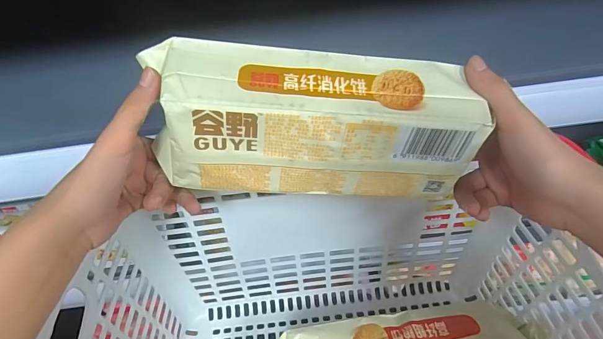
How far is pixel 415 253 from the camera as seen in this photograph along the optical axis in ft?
1.427

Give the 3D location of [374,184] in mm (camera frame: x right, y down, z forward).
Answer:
(54, 11, 274)

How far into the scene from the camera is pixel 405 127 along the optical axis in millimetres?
233

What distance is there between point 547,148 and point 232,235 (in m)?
0.291

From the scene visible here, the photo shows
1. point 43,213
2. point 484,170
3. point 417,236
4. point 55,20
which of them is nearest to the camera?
point 43,213

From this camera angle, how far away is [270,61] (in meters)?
0.246

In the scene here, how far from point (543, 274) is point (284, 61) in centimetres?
31.4

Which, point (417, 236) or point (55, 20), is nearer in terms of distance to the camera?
point (417, 236)

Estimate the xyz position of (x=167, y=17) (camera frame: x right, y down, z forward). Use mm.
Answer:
(-232, -263, 639)

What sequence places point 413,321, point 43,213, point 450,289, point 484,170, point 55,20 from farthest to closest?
point 55,20 > point 450,289 > point 413,321 > point 484,170 > point 43,213

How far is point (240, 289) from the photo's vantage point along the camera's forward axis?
1.468 feet

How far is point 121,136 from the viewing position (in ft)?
0.785

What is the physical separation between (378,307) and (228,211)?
9.21 inches

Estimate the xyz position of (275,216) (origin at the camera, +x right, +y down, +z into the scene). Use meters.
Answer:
(-0.028, 0.049, 0.386)

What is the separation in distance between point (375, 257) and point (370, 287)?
0.059 meters

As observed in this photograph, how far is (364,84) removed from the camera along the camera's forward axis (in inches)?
9.66

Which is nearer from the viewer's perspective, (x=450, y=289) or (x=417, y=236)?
(x=417, y=236)

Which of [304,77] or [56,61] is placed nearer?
[304,77]

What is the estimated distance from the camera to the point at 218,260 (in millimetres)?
412

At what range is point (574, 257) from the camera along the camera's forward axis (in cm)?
31.2

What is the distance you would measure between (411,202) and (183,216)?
231 mm

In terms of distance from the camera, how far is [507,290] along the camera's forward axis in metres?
0.400

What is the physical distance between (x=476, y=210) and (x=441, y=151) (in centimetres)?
5.5
